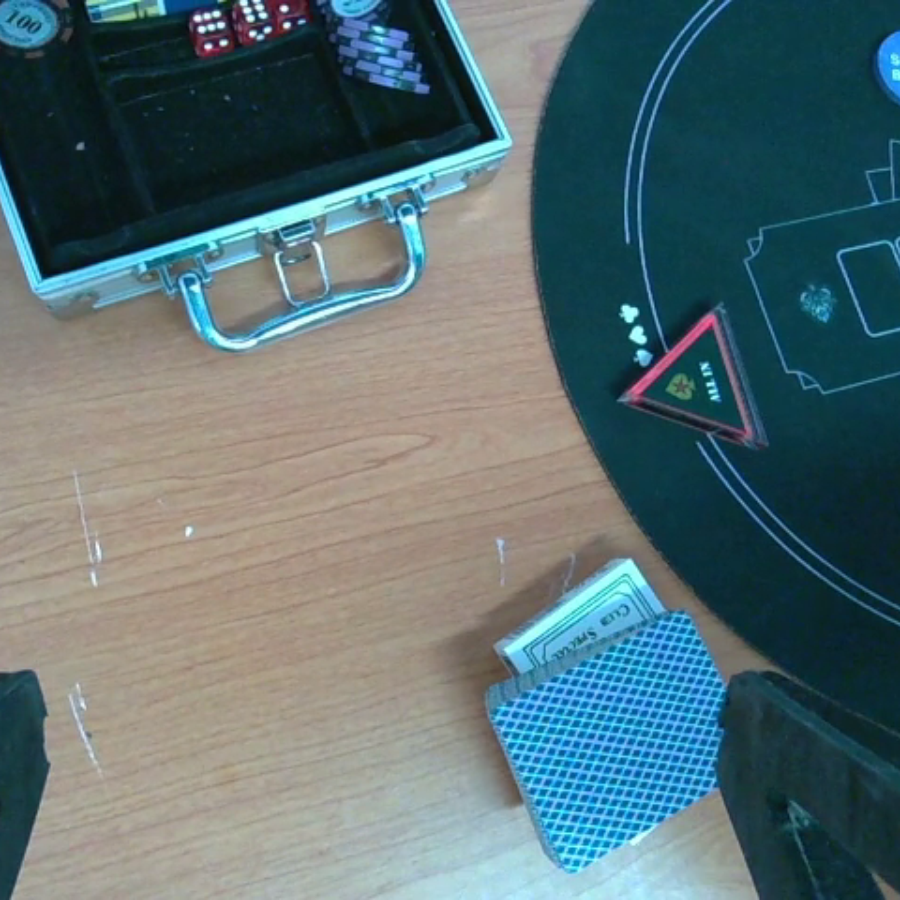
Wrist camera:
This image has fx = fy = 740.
With 12 o'clock as straight ahead, which is closer to the direction of the red triangle marker at column 694, row 385 for a viewer at the camera looking where it looks: 9 o'clock or 3 o'clock? Answer: 3 o'clock
With the camera turning leftward, would whatever is at the centre of the current view leave the shot earlier or later than the red triangle marker at column 694, row 385? Answer: later
